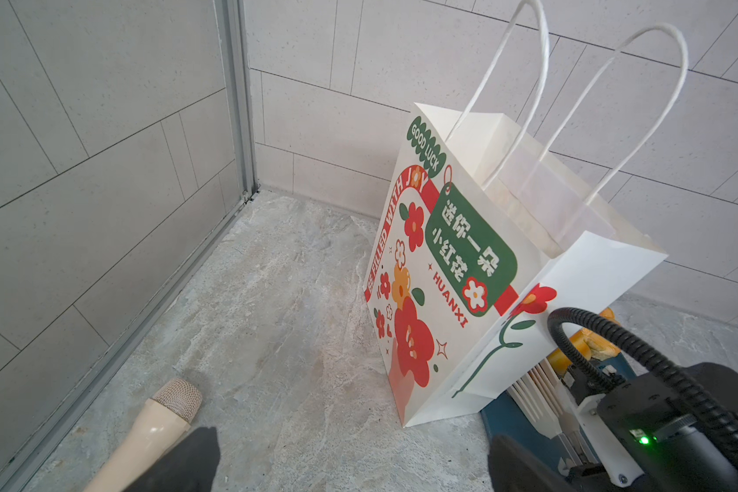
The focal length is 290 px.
**How much left-right adjustment before the fingers are lined up with the beige toy microphone? Use a full sentence.**
For the fingers to line up with the beige toy microphone, the hand should shift 18.9 cm to the left.

**Project the fingertip-to-beige toy microphone vector onto the approach axis: how long is it? Use a full sentence.**
The beige toy microphone lies ahead of the gripper tips, along the gripper axis, by 14.2 cm.

